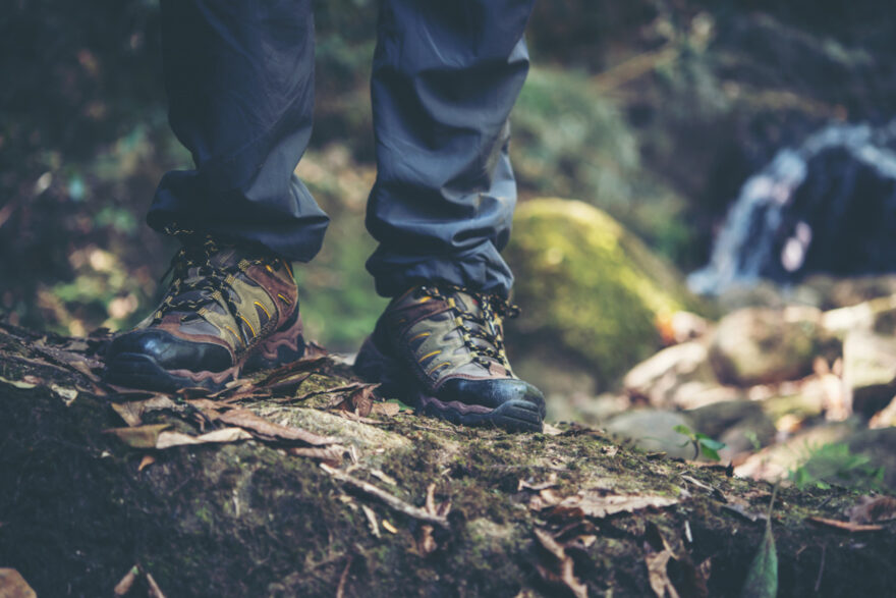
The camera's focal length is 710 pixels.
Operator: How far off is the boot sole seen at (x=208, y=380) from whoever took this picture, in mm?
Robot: About 847 mm from the camera.
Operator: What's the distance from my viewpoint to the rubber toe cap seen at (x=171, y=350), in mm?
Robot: 812 mm from the camera.
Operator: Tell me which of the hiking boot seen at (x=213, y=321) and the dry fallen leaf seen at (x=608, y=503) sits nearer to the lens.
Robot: The nearer one is the dry fallen leaf.
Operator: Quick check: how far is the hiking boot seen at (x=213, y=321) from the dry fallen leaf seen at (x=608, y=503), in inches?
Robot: They're about 20.3 in apart.
